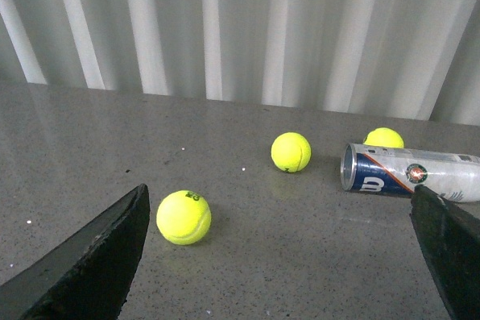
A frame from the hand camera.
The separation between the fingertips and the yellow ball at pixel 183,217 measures 29.7 cm.
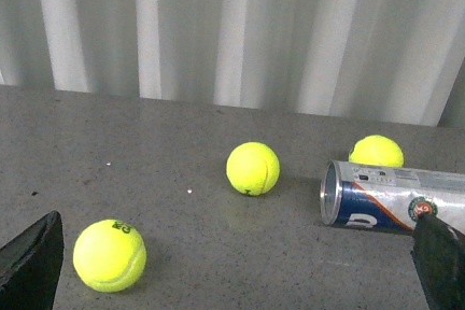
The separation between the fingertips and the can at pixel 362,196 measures 40.7 cm.
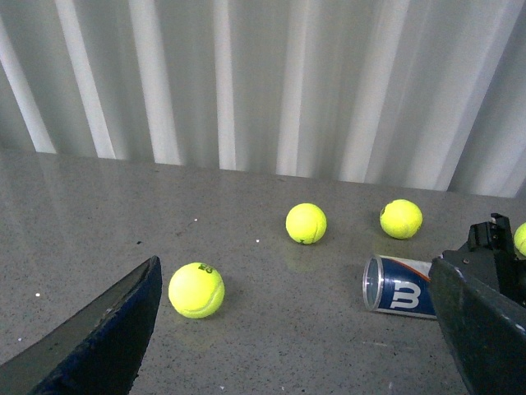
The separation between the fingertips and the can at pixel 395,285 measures 33.1 cm.
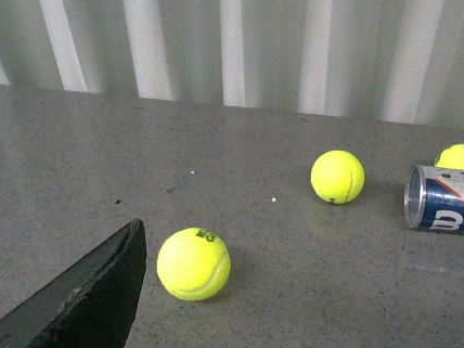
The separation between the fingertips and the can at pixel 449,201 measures 41.3 cm.
